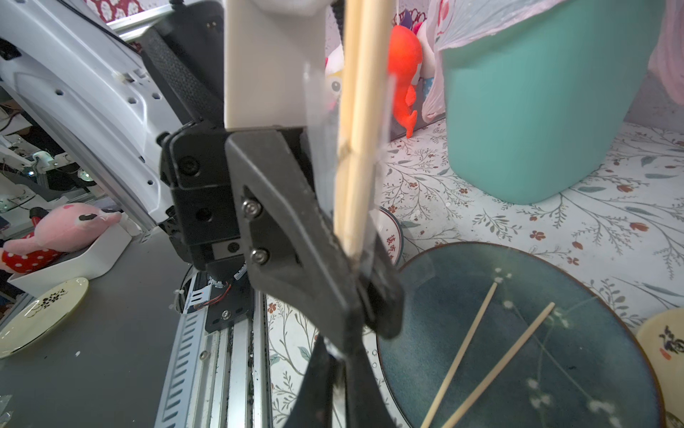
Question: The gripper must shift which way to line up with the teal plate at (521, 356), left or right? Reply in plain English.
Answer: Should be right.

Question: What is the forward (approach-axis) distance from the jaw tips to the teal plate at (521, 356)? Reply in plain English.
Answer: Around 8.2 cm to go.

Question: how far is the teal plate at (521, 356) off the gripper line vertically in the hand cam
Reply in plain English.
Answer: 12.7 cm down in the tool frame.

